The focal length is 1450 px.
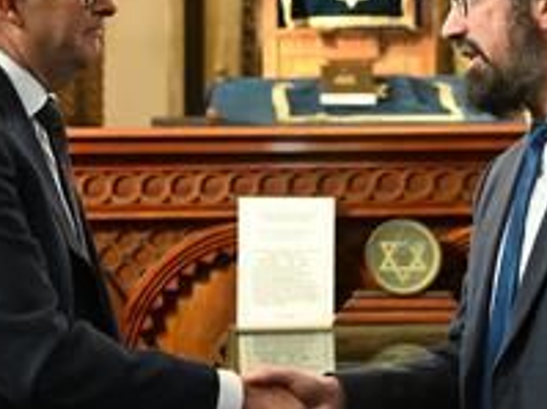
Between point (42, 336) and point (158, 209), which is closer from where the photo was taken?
point (42, 336)

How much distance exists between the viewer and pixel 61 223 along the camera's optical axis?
224 centimetres

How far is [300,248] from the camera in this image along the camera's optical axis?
13.3 feet

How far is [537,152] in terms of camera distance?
204 cm

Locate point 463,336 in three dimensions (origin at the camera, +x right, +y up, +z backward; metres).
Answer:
(0.28, -0.20, -2.16)

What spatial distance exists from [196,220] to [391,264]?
1.87ft

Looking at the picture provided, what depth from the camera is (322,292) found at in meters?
4.01

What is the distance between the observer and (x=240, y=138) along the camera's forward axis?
408 centimetres

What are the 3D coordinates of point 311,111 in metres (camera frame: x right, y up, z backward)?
(0.21, 0.51, -7.85)

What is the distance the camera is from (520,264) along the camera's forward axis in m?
1.99

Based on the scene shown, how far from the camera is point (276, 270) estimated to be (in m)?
4.05

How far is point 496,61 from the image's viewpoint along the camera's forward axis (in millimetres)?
2005

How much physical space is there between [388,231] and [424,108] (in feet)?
12.6

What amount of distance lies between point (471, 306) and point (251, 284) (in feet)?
6.52

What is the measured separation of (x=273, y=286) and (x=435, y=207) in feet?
1.67

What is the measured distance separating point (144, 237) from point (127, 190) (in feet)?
0.46

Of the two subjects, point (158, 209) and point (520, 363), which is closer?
point (520, 363)

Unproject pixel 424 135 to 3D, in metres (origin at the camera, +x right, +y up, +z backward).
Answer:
(0.43, 0.19, -4.07)

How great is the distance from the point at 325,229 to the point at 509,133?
1.94 ft

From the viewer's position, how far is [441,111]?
7.74 m
